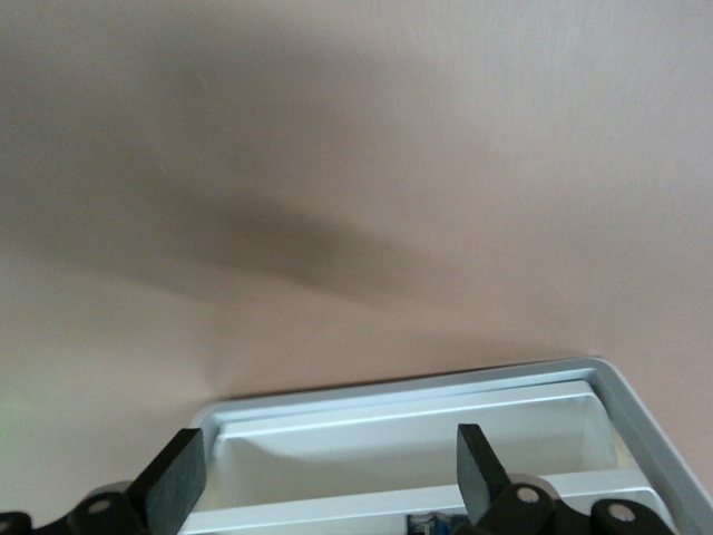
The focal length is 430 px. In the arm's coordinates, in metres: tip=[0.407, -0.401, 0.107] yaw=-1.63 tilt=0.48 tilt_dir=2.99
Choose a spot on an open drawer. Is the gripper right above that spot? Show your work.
Open drawer: at (623, 390)
Going straight down, the gripper lands at: (350, 273)
Gap right in the picture ≈ 0.164 m
Gap up in the picture ≈ -0.060 m
Picture right, in the arm's axes = (cos(yaw), sin(yaw)) = (cos(-1.63), sin(-1.63)) = (-0.059, -0.998)
Picture up, in the arm's axes = (-sin(yaw), cos(yaw)) = (0.998, -0.059)
Move = gap right × picture right + gap up × picture up = 0.164 × (-0.059, -0.998) + (-0.060) × (0.998, -0.059) = (-0.070, -0.160) m
Goal = tip + move = (0.407, -0.401) + (-0.070, -0.160) = (0.337, -0.561) m
Distance to move = √((-0.070)² + (-0.160)²) = 0.175 m
Lined up (within 0.02 m)? 0.175 ≥ 0.02, so no
